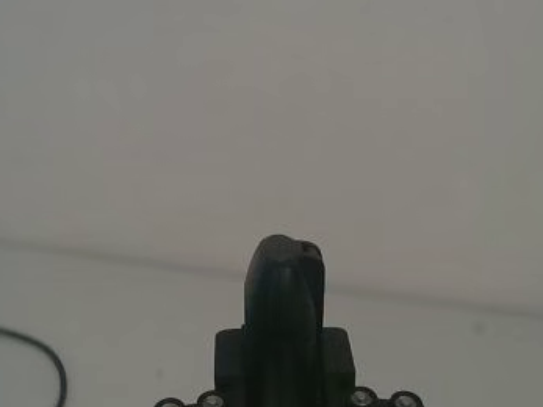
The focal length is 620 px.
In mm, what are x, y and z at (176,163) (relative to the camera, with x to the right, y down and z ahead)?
(-90, -37, 578)

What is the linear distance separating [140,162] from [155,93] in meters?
0.07

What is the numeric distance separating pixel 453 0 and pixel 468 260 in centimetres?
22.8

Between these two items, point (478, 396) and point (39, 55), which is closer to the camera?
point (478, 396)

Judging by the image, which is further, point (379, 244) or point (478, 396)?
point (379, 244)

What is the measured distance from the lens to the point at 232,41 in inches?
20.32

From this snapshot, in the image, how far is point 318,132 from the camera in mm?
541

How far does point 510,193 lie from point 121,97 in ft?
1.16

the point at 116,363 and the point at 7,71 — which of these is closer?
the point at 116,363

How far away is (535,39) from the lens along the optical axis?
47.8 cm

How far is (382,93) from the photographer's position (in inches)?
20.30

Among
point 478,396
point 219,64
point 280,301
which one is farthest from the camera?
point 219,64

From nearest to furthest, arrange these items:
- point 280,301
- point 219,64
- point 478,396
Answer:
point 280,301, point 478,396, point 219,64

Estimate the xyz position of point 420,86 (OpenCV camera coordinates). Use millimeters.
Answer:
(120, -95, 508)

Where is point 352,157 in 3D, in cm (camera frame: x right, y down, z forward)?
(7.1, -4.0, 54.5)

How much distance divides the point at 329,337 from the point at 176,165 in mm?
437

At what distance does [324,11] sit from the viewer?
0.49 meters

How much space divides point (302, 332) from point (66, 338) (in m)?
0.35

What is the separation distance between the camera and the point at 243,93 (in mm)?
535

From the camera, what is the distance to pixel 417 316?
0.47 m

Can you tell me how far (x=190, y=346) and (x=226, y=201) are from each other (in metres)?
0.18

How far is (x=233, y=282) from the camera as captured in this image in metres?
0.51

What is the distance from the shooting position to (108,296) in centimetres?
49.7
